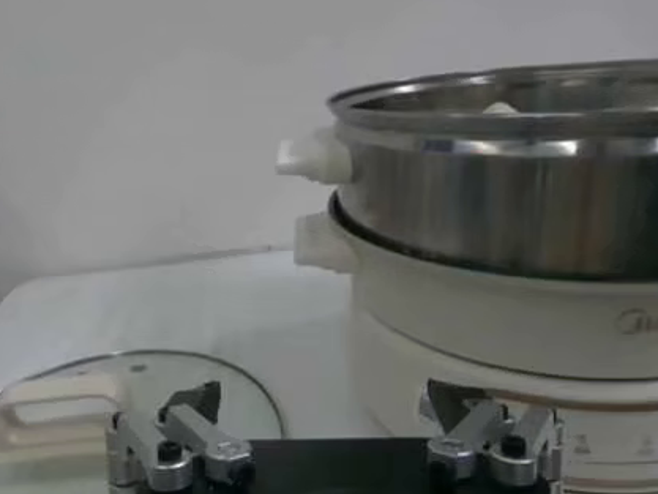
[request] In this picture, how far from the camera is pixel (134, 104) in mm? A rough figure will do.
[reply] 623 mm
[request] Checking: how far is pixel (134, 104) from pixel (253, 190) in mm? A rough figure will do.
[reply] 177 mm
[request] Does pixel (512, 253) appear deeper in the image than pixel (253, 190)? True or false?
[reply] false
